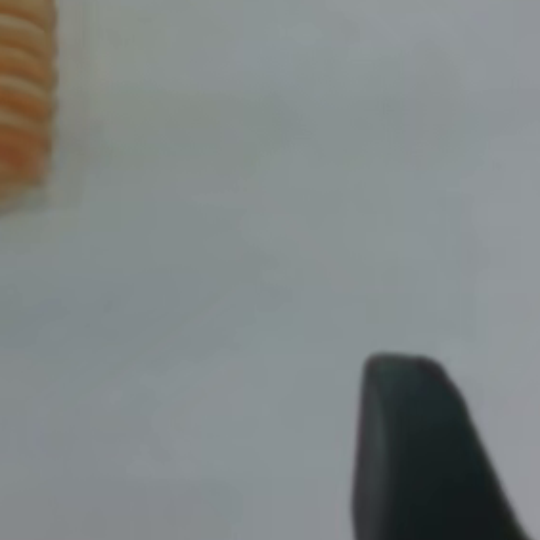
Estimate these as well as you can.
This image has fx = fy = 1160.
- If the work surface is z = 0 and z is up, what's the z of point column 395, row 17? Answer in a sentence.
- Point column 395, row 17 is 0 mm above the work surface.
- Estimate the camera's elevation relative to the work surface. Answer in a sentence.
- The lens's height over the work surface is 424 mm.
